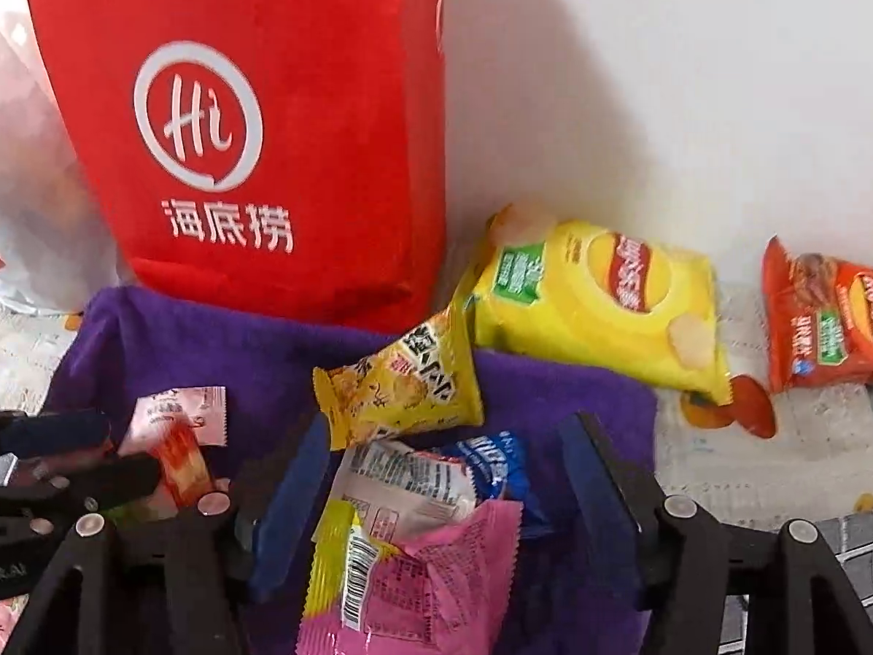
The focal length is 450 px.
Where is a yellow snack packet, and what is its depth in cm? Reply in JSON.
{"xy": [420, 386], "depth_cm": 20.4}
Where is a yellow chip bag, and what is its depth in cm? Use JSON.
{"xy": [582, 294], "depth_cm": 26.1}
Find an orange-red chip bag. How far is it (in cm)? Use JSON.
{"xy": [825, 336], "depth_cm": 24.8}
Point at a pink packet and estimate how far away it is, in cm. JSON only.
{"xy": [400, 626], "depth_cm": 11.9}
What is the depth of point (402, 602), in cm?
12.6
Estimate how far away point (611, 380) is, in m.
0.23
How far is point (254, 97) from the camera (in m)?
0.17
